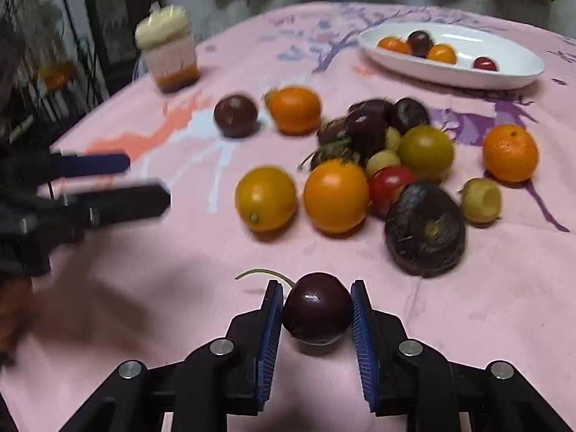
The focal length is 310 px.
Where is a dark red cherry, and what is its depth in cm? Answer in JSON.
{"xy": [318, 307], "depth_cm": 10.6}
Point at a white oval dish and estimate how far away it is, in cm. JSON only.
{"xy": [515, 64], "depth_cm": 32.5}
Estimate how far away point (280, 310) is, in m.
0.109
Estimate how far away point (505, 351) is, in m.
0.109
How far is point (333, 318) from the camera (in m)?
0.106
